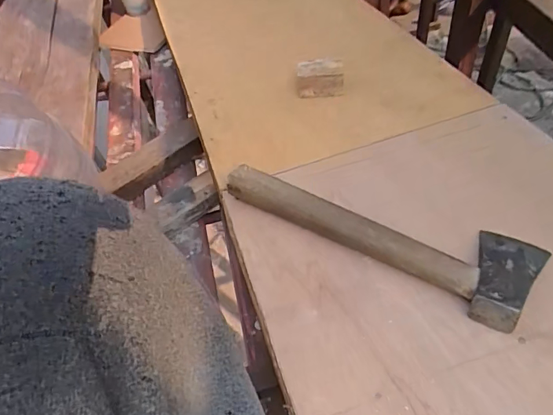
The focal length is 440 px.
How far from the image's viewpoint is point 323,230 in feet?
1.564

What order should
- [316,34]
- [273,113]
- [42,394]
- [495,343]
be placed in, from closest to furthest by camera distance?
1. [42,394]
2. [495,343]
3. [273,113]
4. [316,34]

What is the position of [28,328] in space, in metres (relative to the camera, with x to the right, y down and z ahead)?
(-0.079, 0.038, 0.140)

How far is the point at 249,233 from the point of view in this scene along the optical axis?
0.505 meters

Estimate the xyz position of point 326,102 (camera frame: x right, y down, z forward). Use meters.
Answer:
(0.075, -0.159, 0.668)

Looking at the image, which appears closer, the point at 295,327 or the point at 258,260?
the point at 295,327

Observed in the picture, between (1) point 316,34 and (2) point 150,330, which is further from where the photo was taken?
(1) point 316,34

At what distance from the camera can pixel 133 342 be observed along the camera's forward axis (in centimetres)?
16.5

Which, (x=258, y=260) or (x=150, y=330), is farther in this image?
(x=258, y=260)

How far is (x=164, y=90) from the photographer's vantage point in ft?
3.504

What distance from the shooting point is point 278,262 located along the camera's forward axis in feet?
1.539

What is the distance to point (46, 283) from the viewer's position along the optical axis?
0.146m

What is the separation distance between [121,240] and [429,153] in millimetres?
486

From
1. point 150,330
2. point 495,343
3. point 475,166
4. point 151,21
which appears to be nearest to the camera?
point 150,330

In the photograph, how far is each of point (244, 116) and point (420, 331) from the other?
0.391m

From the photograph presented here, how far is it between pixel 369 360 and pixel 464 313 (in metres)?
0.099

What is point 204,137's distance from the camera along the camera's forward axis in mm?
646

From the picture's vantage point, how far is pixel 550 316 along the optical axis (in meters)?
0.393

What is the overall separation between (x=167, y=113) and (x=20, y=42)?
31.0cm

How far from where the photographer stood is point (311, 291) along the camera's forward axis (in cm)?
44.2

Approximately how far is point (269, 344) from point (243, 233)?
0.136 metres

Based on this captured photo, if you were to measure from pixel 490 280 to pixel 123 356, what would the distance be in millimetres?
340

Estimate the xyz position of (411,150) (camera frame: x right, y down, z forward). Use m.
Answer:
(0.177, -0.074, 0.577)
